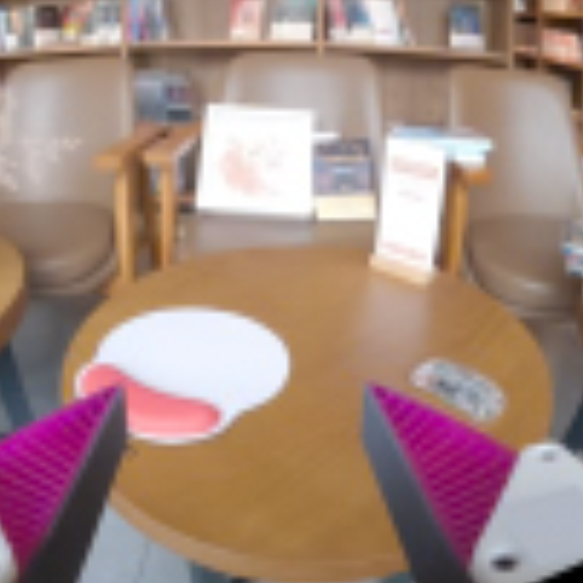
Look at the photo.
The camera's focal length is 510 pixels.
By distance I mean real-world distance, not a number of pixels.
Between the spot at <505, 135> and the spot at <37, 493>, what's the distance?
58.2 inches
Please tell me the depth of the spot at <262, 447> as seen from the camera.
19.4 inches
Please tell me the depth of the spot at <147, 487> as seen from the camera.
17.1 inches
